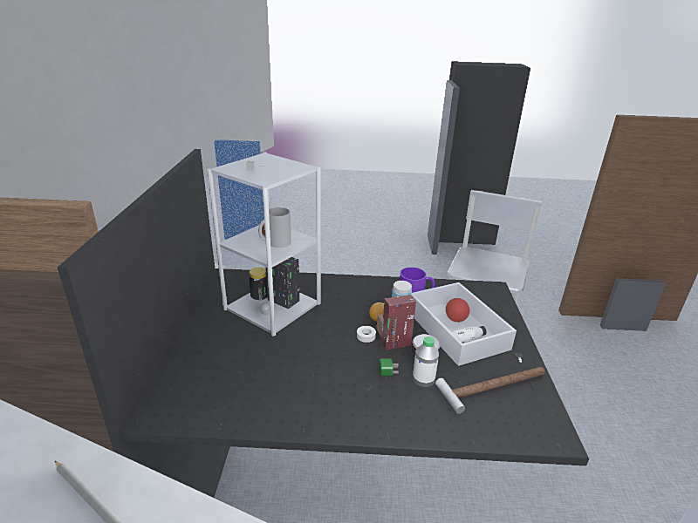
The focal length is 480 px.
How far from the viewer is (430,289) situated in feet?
5.399

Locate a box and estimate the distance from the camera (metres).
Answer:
(398, 322), 1.433 metres

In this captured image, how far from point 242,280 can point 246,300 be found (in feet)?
0.513

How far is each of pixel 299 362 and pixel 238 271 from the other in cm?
59.0

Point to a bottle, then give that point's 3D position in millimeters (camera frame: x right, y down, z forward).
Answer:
[469,334], at (376, 227, 1489)

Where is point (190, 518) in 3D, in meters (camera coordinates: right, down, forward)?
(-0.150, 0.244, 0.454)

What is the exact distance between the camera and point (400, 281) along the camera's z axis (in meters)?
1.581

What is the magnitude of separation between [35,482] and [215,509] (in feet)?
0.620

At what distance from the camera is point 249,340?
1494mm

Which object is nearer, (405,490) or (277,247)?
(277,247)

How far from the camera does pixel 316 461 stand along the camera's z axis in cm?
220.1

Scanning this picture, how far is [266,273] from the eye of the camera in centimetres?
161.9

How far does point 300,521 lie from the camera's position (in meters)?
1.948

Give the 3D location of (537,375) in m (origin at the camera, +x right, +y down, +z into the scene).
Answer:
(0.540, 0.327, 1.372)

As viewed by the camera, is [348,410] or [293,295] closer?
[348,410]

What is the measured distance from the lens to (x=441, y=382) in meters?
1.321

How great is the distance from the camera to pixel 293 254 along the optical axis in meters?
1.477

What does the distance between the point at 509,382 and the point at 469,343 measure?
14.8 cm

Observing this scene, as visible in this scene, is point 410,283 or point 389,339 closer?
point 389,339
